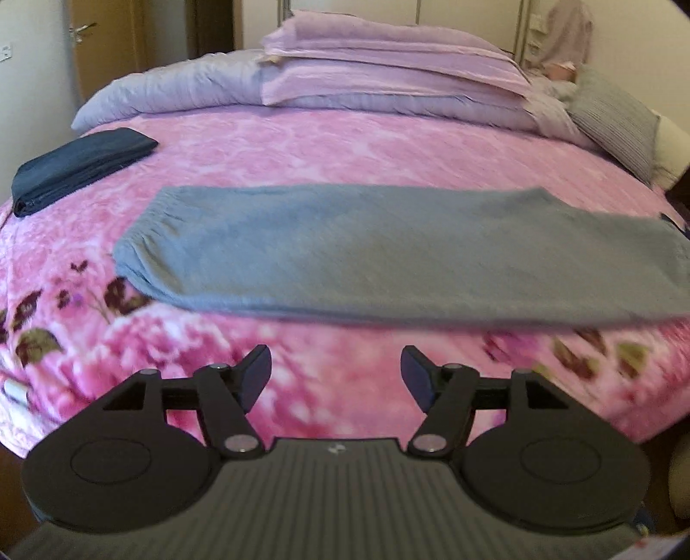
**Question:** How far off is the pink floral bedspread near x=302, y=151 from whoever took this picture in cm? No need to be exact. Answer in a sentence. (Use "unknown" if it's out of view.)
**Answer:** The depth of the pink floral bedspread near x=302, y=151 is 54 cm.

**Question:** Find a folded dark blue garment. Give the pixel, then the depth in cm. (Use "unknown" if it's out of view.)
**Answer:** x=82, y=164, 43 cm

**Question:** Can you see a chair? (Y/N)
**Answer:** N

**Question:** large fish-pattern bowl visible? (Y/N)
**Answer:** N

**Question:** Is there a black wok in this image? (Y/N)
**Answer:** N

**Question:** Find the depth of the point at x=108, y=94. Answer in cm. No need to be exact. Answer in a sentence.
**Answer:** Measured from the camera, the point at x=108, y=94 is 67 cm away.

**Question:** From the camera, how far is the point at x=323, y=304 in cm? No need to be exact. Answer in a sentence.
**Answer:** The z-distance from the camera to the point at x=323, y=304 is 27 cm.

